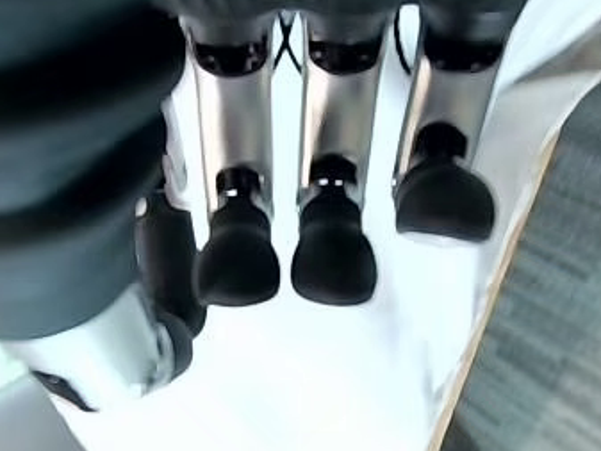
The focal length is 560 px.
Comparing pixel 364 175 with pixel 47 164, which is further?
pixel 364 175

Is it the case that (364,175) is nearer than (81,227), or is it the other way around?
(81,227)

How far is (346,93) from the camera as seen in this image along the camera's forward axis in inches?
5.23

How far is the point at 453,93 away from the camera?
11.9 cm

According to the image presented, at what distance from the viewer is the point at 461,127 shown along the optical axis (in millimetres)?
123

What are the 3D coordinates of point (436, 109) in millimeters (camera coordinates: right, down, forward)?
(28, -24, 122)

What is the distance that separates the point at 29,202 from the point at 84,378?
1.59 inches

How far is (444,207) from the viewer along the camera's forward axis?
0.113 m

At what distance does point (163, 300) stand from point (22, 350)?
4.8 cm

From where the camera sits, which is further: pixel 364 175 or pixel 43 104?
pixel 364 175

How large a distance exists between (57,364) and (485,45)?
95 mm

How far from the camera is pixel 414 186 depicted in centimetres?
11.8

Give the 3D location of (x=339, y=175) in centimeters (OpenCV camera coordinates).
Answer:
(0.9, -1.2, 13.8)

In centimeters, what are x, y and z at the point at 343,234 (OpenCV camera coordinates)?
(0.9, 0.2, 12.7)

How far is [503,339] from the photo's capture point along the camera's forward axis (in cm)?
92.3

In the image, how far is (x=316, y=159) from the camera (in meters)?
0.140

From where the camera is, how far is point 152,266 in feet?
0.443

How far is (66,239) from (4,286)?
1.1 cm

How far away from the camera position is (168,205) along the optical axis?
0.146m

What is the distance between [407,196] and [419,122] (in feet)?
0.060

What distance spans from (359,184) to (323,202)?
1.3 cm
